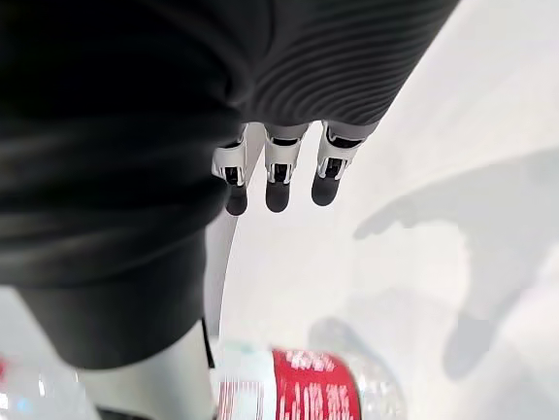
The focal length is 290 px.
- range to the point at (248,237) (millimeters): 495
- farthest of the point at (346,396) and the point at (336,308): point at (336,308)
- the point at (365,246) depth (millimeters): 258
